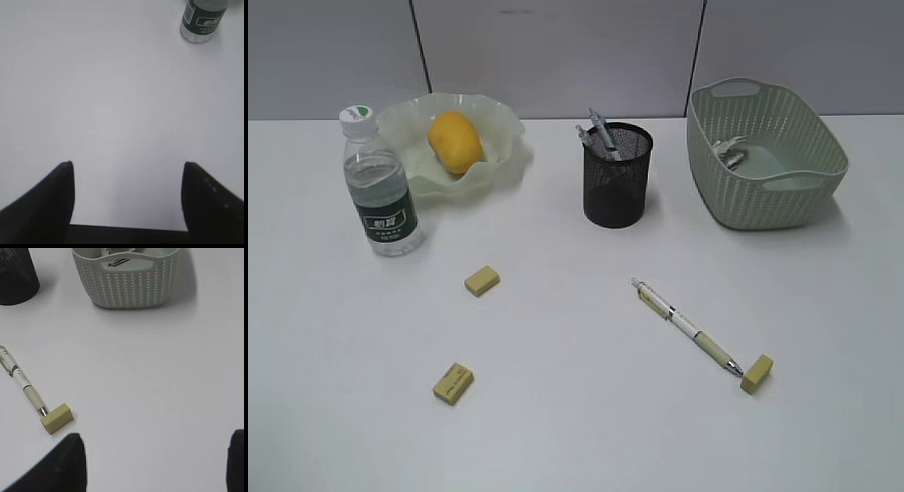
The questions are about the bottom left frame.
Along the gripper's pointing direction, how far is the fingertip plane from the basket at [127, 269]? 0.361 meters
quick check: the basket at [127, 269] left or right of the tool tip Left
